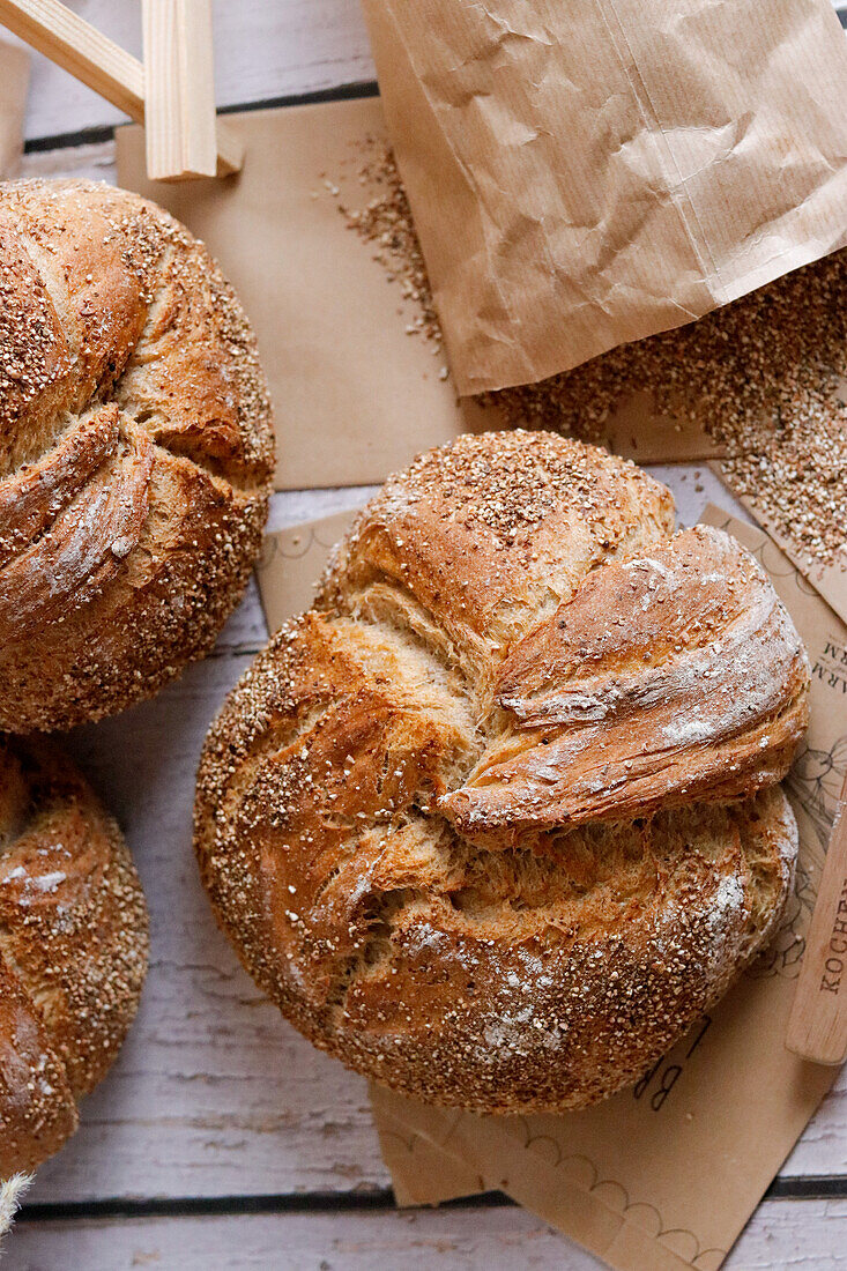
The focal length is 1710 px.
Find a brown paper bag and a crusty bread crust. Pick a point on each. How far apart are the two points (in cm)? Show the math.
Brown paper bag: pixel (341, 306), depth ≈ 47.8 cm
Crusty bread crust: pixel (511, 778), depth ≈ 39.7 cm
Gap in the image plane ≈ 13.3 cm
Depth gap = 47.8 - 39.7 = 8.1 cm
Total distance = sqrt(gap in the image plane^2 + depth gap^2) = sqrt(13.3^2 + 8.1^2) = 15.6 cm
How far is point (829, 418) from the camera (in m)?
0.45
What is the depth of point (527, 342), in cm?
45.1
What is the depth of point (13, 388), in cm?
40.5
